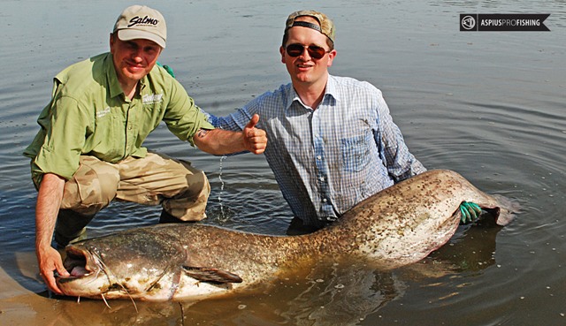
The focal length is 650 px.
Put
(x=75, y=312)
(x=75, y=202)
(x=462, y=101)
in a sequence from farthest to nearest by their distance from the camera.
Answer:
(x=462, y=101) > (x=75, y=202) > (x=75, y=312)

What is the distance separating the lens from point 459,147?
7562 mm

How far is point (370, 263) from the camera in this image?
4820 millimetres

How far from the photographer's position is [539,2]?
16906 mm

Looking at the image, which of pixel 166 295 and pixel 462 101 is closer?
pixel 166 295

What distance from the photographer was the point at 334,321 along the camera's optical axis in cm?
411

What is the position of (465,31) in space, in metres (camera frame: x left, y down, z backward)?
(-3.99, -2.88, -14.18)

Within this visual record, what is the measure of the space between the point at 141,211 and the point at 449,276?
2920mm

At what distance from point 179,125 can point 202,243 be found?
1.27 meters

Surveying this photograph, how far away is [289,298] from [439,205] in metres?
1.50

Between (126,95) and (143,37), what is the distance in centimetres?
54

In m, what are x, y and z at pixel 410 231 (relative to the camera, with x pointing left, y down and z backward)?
(-0.98, 0.52, -4.98)

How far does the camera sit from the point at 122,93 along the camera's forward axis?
4793mm

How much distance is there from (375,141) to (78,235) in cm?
253

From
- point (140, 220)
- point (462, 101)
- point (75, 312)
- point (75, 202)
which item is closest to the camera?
point (75, 312)

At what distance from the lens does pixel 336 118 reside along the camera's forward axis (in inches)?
199

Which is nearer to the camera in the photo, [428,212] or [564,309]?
[564,309]

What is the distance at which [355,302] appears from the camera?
434 cm

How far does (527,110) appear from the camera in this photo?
874 centimetres

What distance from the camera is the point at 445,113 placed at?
8.84 metres

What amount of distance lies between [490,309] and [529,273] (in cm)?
68

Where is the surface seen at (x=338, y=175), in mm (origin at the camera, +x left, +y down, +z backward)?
(-443, 99, -5203)

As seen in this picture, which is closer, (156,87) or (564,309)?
(564,309)
